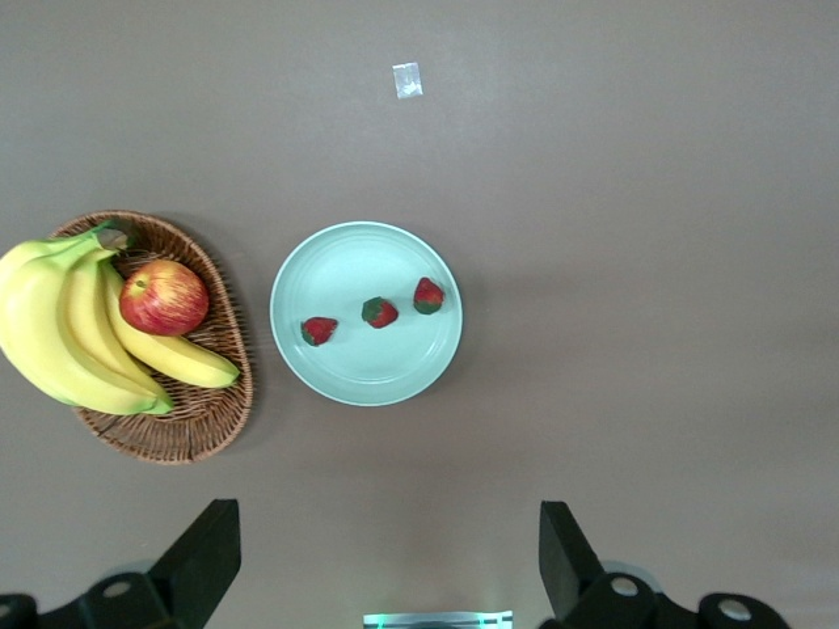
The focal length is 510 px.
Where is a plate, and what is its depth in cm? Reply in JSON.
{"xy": [354, 264], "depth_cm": 53.1}
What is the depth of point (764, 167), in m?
0.502
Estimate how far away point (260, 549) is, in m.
0.634
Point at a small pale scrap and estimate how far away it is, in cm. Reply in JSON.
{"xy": [408, 81], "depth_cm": 48.6}
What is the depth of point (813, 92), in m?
0.483
